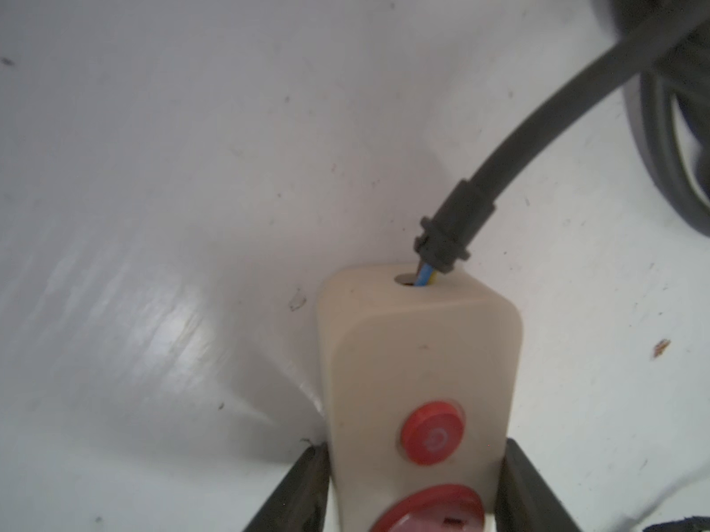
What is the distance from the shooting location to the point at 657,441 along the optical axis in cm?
14.5

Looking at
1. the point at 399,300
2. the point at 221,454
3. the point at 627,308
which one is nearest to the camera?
the point at 399,300

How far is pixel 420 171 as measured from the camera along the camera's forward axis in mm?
79

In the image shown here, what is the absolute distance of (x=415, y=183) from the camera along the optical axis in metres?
0.080

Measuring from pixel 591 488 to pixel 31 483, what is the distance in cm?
22.3

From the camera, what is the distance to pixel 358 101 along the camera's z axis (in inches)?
2.86

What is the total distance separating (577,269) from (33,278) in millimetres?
150

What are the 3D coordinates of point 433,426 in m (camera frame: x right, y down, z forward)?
(0.019, 0.035, 0.067)

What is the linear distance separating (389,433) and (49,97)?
0.305 ft

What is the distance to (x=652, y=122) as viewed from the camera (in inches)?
3.43

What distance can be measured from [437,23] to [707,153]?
10.4cm

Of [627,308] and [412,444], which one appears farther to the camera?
[627,308]

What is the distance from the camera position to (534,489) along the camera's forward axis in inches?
2.50

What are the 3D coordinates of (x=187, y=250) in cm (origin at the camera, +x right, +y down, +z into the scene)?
(-3.9, -0.3, 7.3)

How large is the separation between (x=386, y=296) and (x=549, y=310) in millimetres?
73

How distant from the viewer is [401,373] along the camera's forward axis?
2.61 inches

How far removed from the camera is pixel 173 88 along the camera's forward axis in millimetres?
65

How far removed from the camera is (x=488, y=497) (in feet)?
0.249

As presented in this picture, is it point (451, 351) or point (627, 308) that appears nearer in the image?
point (451, 351)

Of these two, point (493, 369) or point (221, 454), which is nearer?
point (493, 369)

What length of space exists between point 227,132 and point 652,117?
0.122 m

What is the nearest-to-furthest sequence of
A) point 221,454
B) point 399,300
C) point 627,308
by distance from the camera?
1. point 399,300
2. point 221,454
3. point 627,308

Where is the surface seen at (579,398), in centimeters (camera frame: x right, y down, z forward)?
(9.8, 5.4, 12.0)
